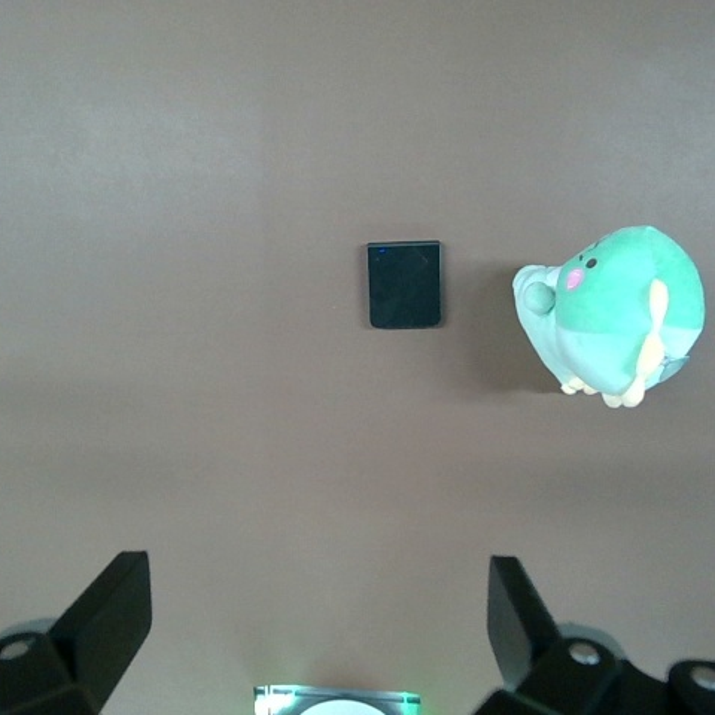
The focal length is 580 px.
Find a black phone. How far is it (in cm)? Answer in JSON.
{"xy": [404, 267], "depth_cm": 56.8}
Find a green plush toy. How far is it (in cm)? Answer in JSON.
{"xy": [612, 319], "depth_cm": 40.3}
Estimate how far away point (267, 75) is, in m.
0.548
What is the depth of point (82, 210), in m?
0.583
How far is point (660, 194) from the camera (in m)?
0.549
